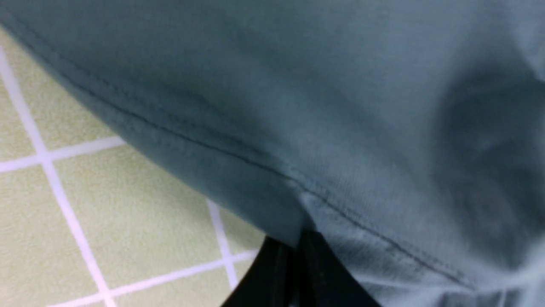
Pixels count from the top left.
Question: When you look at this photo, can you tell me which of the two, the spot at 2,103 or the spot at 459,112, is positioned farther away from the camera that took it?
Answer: the spot at 459,112

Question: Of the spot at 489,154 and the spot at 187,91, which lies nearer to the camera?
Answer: the spot at 187,91

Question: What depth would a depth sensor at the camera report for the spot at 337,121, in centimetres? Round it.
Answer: 11 centimeters

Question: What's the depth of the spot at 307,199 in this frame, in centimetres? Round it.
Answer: 12 centimeters

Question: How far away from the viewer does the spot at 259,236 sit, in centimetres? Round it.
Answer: 13 centimeters

